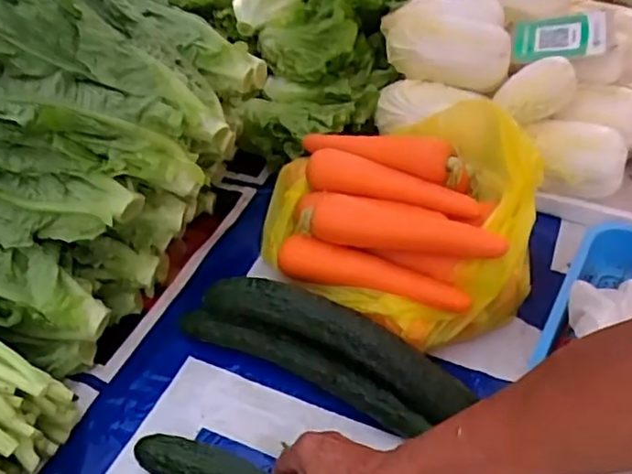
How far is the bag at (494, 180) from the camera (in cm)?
71.4
